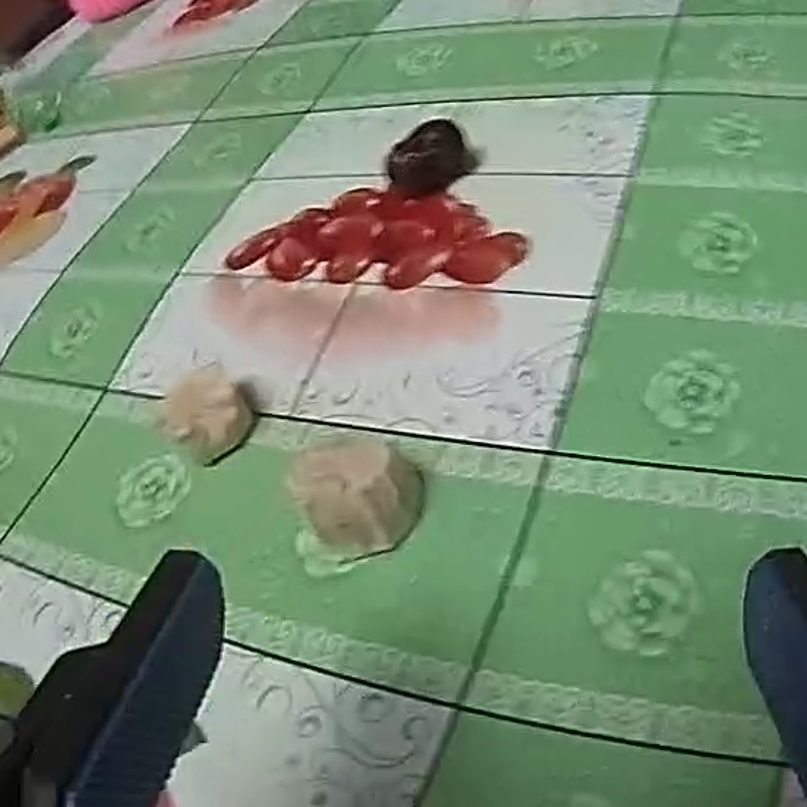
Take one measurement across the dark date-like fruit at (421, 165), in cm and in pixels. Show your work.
Actual size ≈ 2.6 cm
Endpoints: (393, 187), (462, 134)
Apparent size = √((462 − 393)² + (187 − 134)²) = 87 px
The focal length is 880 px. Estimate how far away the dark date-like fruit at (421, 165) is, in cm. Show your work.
Depth = focal length × actual size / apparent size = 880 × 2.6 / 87 = 26.3 cm
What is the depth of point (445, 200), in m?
0.259
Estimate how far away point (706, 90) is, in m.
0.270
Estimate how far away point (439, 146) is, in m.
0.253
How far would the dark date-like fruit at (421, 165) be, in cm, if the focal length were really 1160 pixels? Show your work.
Depth = focal length × actual size / apparent size = 1160 × 2.6 / 87 = 34.7 cm
